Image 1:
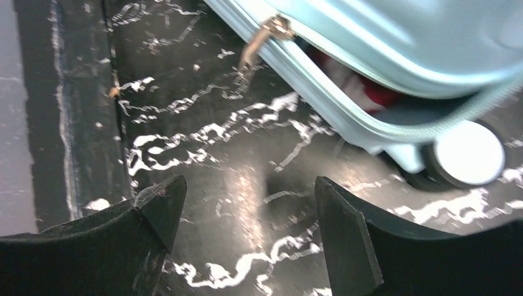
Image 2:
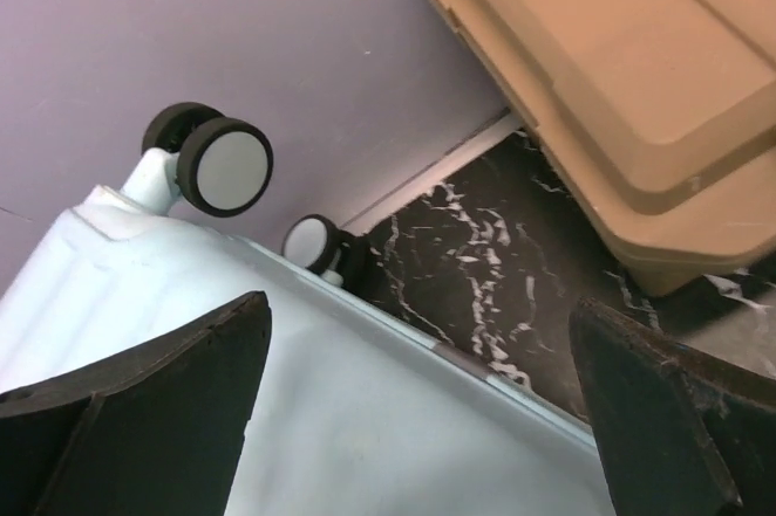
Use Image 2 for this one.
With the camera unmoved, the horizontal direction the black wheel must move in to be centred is right.
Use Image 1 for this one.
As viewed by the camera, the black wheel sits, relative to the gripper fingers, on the right.
